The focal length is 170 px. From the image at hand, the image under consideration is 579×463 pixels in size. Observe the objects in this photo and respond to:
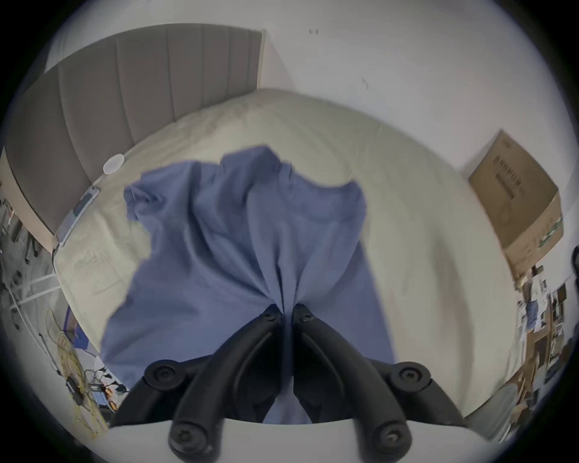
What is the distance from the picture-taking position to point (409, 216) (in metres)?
0.310

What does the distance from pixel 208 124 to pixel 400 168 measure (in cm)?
57.8

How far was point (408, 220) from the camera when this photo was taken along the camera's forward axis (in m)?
0.300

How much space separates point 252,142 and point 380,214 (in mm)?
310

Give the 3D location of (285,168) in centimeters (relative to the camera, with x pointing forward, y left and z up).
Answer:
(27.0, 0.7, 10.5)

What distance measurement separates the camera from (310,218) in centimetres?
23.6

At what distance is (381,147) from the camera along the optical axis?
1.615 ft

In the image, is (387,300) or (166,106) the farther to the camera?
(166,106)

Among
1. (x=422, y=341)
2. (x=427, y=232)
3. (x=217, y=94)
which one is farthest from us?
(x=217, y=94)

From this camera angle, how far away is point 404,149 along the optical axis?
56.6cm

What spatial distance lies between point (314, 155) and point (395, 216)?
8.50 inches

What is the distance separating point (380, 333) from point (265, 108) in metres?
0.705

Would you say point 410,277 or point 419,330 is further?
point 410,277

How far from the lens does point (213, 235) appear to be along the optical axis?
7.37 inches

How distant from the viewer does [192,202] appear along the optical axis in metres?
0.201

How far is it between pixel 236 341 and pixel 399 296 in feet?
0.763

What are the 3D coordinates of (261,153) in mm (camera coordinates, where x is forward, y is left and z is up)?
(242, 42, 120)

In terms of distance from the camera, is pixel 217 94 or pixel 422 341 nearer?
pixel 422 341

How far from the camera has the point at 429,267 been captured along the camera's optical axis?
0.805ft

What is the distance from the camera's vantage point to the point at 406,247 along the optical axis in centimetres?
26.0

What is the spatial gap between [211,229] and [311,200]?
0.142m

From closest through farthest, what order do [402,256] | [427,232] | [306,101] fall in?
[402,256] < [427,232] < [306,101]

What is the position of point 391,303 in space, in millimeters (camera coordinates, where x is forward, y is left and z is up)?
(196, -139, -98)
